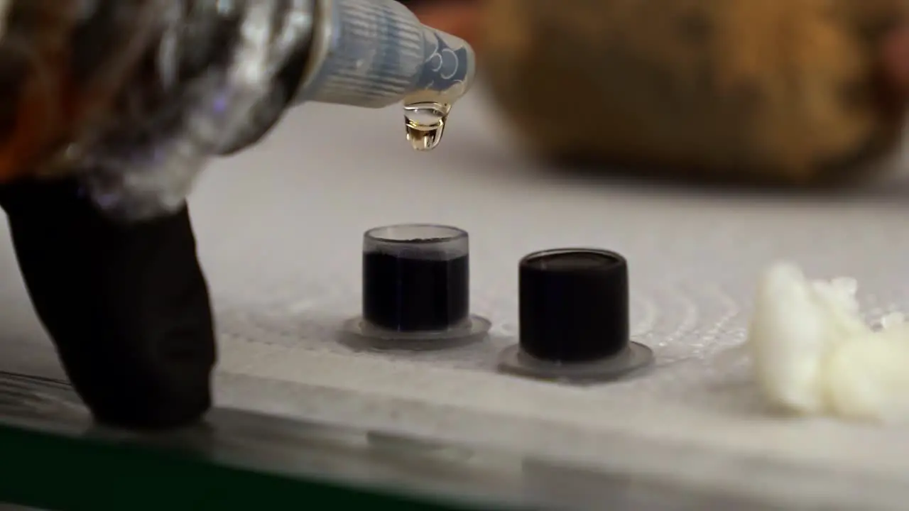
How far back from the lens is the round plastic base located at (575, 369) (cm)? Round it.
17 centimetres
Please tell me the depth of the ink cap holder located at (574, 319) as seen from the camera. Give it in cm. Round it.
17 centimetres
